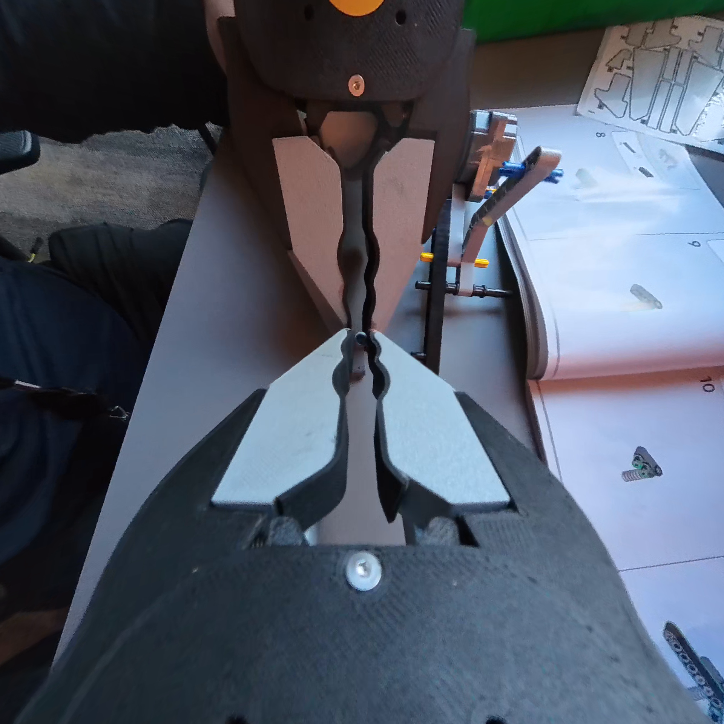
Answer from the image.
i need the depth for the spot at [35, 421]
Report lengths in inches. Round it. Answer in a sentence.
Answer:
It's 10 inches away.
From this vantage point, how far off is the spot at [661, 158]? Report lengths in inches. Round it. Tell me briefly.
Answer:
8 inches.
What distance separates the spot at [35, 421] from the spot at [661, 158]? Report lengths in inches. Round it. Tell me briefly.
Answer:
Just about 20 inches.
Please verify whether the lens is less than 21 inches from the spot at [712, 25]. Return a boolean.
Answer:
true
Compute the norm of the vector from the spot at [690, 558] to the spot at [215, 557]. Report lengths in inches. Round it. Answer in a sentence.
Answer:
My estimate is 9 inches.
